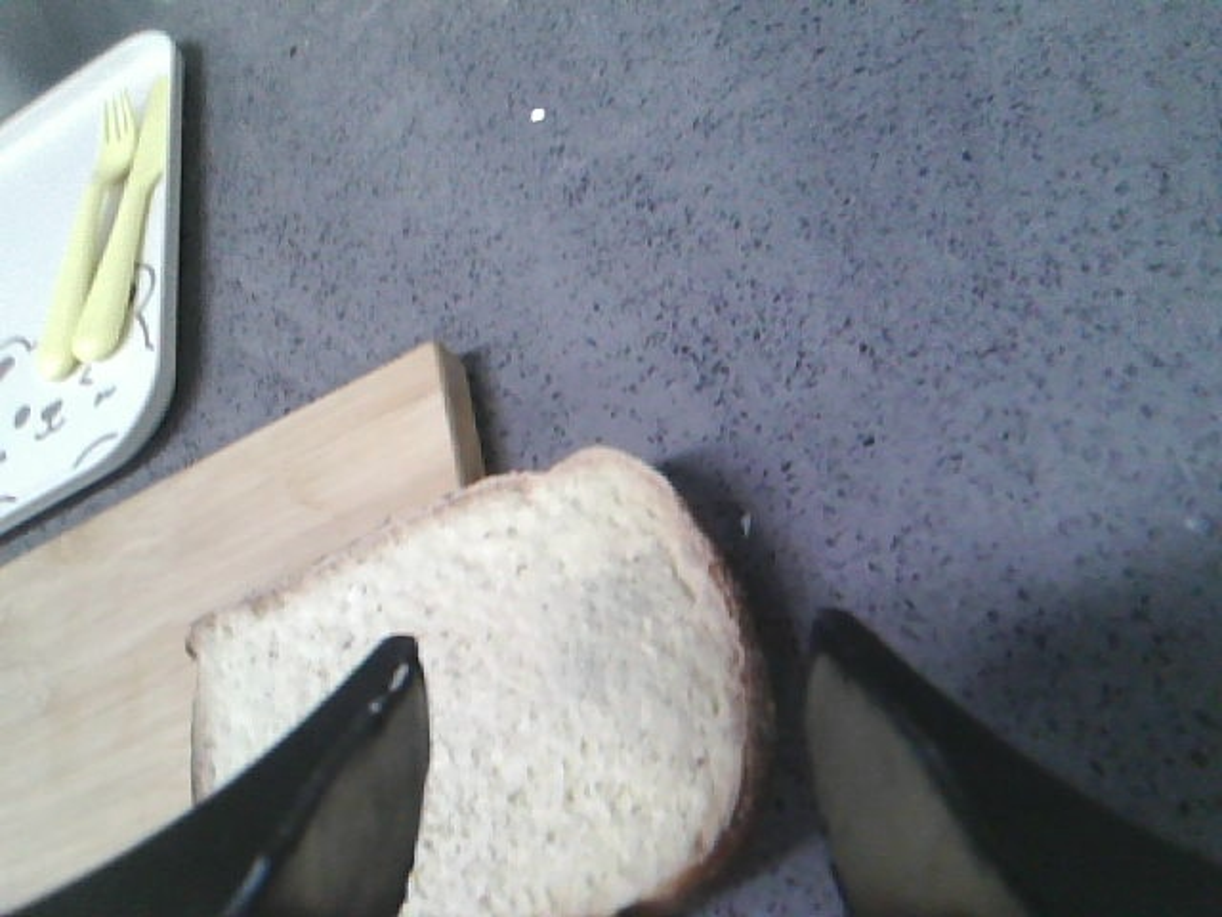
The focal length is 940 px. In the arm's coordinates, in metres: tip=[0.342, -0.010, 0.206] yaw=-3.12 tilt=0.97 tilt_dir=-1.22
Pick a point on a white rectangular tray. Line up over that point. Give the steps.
White rectangular tray: pixel (69, 430)
Where the gripper would land: (843, 816)
Offset right in the image: about -0.279 m
Offset up in the image: about 0.163 m
Image right, in the arm's axes = (cos(yaw), sin(yaw)) = (cos(-3.12), sin(-3.12)) = (-1.000, -0.022)
Image up, in the arm's axes = (-sin(yaw), cos(yaw)) = (0.022, -1.000)
Move = offset right * image right + offset up * image up = -0.279 * (-1.000, -0.022) + 0.163 * (0.022, -1.000) = (0.283, -0.157) m
Target = tip + move = (0.342, -0.010) + (0.283, -0.157) = (0.625, -0.167) m
Length of the move = sqrt(0.283^2 + (-0.157)^2) = 0.324 m
Lined up to begin with (within 0.02 m)? 0.324 >= 0.02, so no
